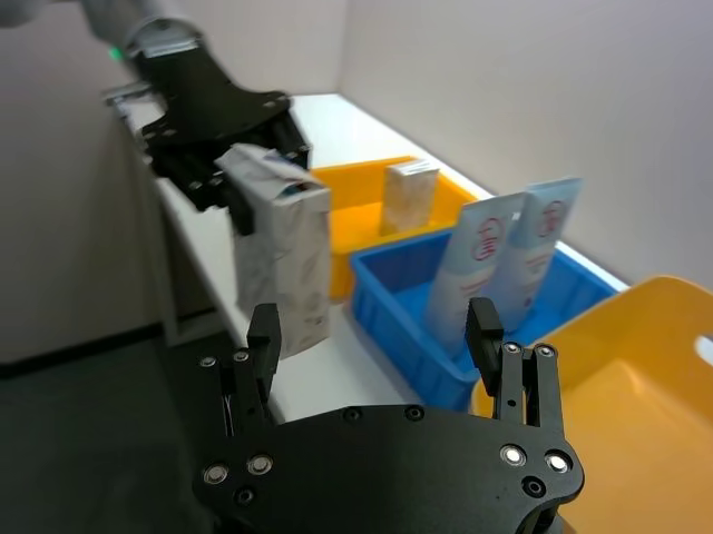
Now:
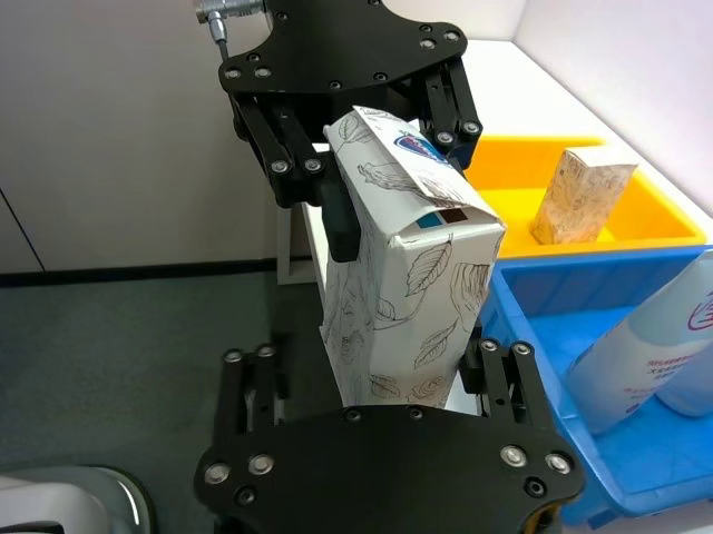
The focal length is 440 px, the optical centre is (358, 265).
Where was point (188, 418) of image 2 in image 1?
[99, 509]
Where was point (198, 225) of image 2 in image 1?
[70, 306]
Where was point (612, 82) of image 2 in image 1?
[416, 115]
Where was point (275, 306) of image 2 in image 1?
[171, 369]
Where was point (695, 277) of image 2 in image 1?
[464, 222]
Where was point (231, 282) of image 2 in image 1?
[117, 357]
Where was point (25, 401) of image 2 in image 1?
out of view
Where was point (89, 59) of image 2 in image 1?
out of view
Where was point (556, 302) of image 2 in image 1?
[406, 276]
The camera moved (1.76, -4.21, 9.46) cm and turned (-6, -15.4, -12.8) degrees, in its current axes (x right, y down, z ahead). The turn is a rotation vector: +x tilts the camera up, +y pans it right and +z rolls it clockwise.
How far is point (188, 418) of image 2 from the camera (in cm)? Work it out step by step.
Same point in image 1: (99, 509)
Lens distortion: small
With the camera's turn undone = (99, 509) rotated by (6, 15.4, 12.8) degrees = (212, 387)
Parallax in y = 387 - 418 = -31 px
Pixels from centre = 387 - 265 = 122 px
Depth = (focal length × move down - pixels from centre × move ahead) / parallax = (440 × (-4.21) - 122 × 9.46) / (-31) = (-1852.4 - 1154.12) / (-31) = -3006.52 / (-31) = 97.0 cm
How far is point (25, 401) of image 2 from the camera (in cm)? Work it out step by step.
Same point in image 1: out of view, so can't triangulate
Estimated depth ≈ 101.1 cm
